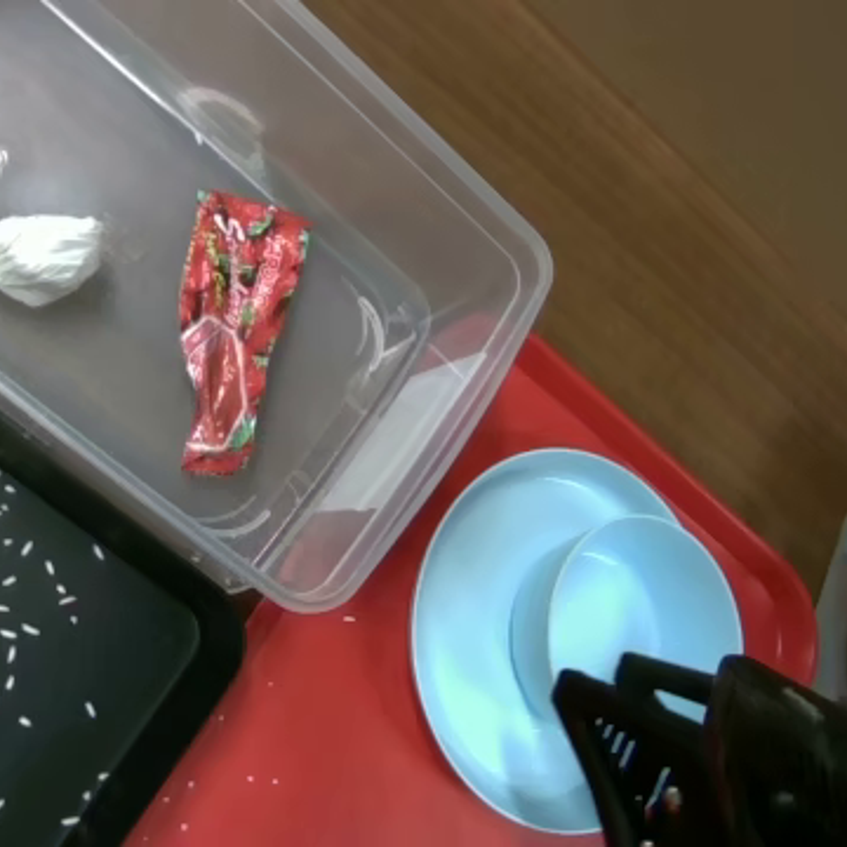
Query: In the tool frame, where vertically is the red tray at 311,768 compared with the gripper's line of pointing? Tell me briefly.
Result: 21.1cm down relative to the gripper axis.
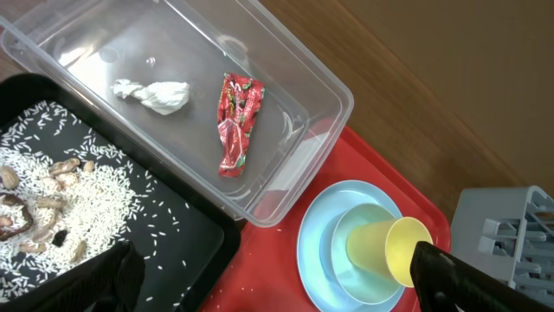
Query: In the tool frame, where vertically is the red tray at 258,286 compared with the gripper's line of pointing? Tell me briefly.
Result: 21.2cm down relative to the gripper axis.
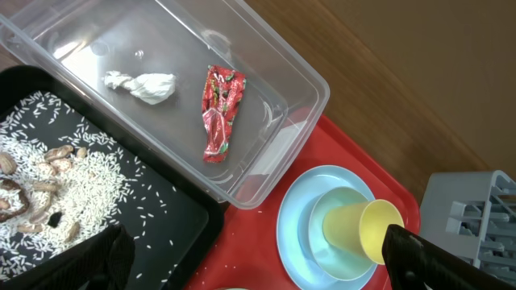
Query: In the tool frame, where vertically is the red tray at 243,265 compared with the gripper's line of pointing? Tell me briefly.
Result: 21.2cm down relative to the gripper axis.
